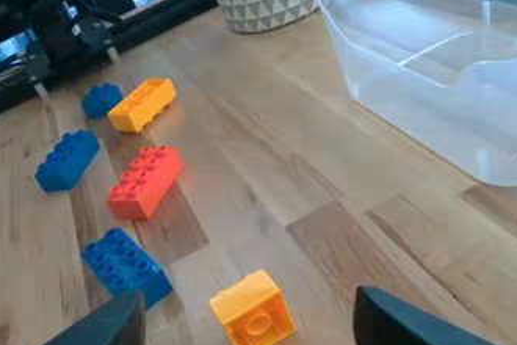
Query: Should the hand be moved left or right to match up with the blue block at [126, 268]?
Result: left
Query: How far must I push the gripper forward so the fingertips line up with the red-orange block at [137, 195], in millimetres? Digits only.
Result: 258
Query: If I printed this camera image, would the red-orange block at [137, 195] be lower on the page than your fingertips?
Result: no
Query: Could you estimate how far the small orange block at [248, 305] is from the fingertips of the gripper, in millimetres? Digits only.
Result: 136
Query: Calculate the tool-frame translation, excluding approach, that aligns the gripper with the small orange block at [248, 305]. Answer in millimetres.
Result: 9 right; 68 down
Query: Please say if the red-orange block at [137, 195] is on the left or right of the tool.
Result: left
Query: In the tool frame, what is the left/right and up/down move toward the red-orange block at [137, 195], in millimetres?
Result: 61 left; 59 down
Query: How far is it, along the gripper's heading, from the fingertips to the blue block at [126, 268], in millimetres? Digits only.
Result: 185
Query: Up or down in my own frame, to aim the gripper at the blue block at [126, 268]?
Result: down
